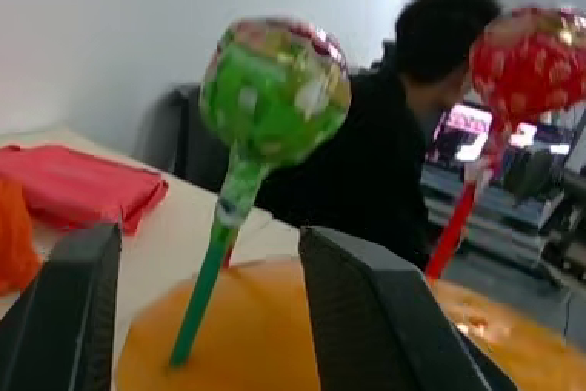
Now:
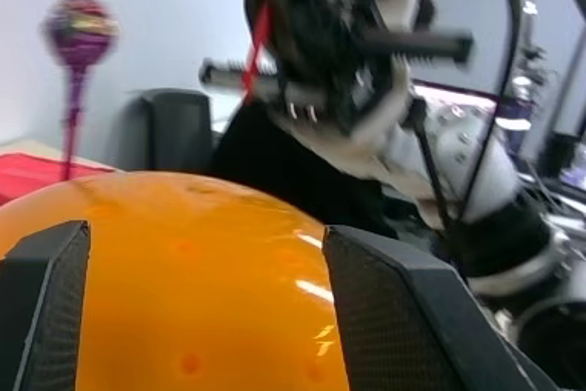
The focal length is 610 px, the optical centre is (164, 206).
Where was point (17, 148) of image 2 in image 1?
[55, 138]
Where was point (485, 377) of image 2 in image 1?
on the gripper
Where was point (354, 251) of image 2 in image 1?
on the gripper
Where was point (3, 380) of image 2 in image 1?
on the gripper
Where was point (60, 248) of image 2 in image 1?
on the gripper
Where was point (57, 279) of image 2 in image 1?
on the gripper
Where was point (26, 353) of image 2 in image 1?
on the gripper
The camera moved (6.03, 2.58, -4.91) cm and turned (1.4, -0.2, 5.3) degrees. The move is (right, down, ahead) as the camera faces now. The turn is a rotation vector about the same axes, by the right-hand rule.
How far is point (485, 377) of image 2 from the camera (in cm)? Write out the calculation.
Same point in image 1: it moves with the camera, so can't triangulate
Estimated depth ≈ 6.2 cm
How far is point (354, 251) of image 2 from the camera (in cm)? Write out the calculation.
Same point in image 1: it moves with the camera, so can't triangulate
Estimated depth ≈ 9.2 cm
